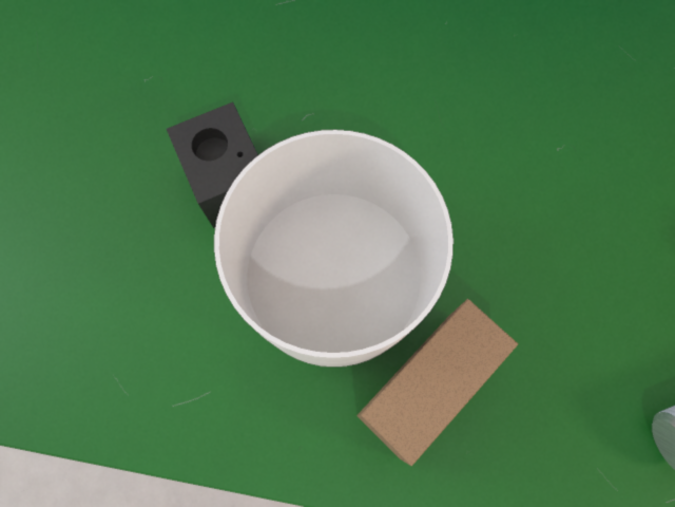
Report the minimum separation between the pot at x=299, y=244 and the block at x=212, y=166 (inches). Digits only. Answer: 0.3
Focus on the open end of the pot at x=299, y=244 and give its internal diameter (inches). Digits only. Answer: 6.1
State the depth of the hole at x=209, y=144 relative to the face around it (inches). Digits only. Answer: 0.7
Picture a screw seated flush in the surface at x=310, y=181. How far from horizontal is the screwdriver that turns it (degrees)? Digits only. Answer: 2
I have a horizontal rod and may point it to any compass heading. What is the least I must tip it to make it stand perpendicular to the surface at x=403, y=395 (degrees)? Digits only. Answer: 90
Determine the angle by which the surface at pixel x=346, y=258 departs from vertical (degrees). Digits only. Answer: 90
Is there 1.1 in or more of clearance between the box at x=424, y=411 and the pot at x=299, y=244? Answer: no
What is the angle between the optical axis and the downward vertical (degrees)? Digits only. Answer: 16
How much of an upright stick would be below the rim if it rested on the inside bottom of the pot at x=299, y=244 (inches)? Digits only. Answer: 4.1
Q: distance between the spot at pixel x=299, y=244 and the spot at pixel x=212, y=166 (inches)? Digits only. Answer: 3.9
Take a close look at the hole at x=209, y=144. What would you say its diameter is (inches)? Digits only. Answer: 1.2
